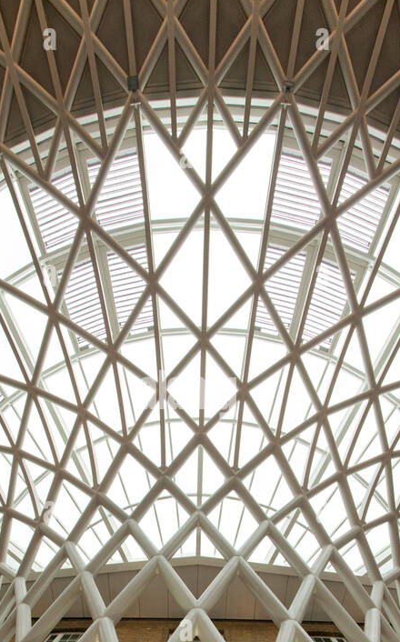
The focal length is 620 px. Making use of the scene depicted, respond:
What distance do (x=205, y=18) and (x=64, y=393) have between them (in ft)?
51.7

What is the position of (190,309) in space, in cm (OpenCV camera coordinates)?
(-37, -30, 2365)

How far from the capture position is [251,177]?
20.8 metres

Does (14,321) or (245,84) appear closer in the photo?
(245,84)

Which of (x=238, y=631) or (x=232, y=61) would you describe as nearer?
(x=232, y=61)

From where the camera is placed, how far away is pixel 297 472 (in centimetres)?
2815

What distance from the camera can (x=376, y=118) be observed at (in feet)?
54.6

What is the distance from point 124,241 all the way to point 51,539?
35.3 ft

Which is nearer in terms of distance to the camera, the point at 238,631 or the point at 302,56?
the point at 302,56

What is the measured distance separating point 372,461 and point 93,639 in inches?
355

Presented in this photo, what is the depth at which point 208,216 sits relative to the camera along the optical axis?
51.4ft

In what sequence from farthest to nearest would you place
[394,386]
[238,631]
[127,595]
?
[238,631], [394,386], [127,595]

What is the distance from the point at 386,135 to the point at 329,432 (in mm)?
7547

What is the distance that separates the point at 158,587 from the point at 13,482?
10808mm

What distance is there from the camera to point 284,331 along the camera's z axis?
16.2m

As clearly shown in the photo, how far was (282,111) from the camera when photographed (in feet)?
55.6

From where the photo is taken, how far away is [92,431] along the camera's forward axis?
1065 inches

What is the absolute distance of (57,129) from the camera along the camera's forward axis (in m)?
15.1

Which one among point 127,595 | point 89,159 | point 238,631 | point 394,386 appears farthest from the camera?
point 238,631

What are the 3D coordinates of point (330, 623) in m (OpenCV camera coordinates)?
(6.03, 13.85, 26.62)

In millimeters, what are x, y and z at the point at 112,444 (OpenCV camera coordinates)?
(-4018, 5674, 27757)

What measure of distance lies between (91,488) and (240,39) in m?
11.3

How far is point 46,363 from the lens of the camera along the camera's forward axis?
25.9 m
